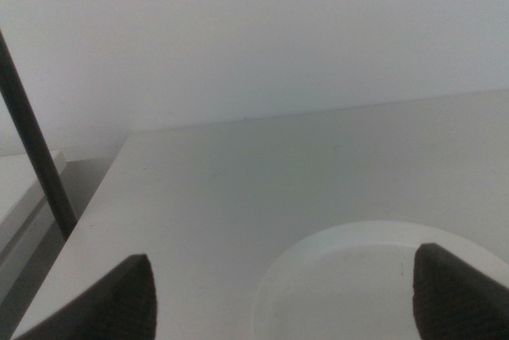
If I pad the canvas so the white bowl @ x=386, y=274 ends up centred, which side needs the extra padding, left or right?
Right
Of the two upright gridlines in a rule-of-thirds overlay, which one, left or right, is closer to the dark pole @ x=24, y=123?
Left
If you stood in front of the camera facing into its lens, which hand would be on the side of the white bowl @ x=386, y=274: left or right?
Left
